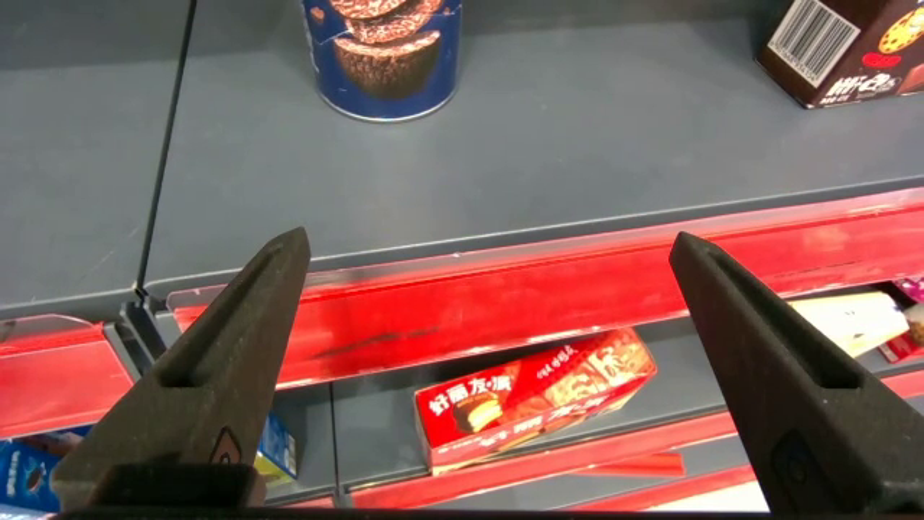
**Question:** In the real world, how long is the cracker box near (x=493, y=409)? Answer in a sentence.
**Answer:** Based on the photo, the length of the cracker box near (x=493, y=409) is estimated at 0.229 metres.

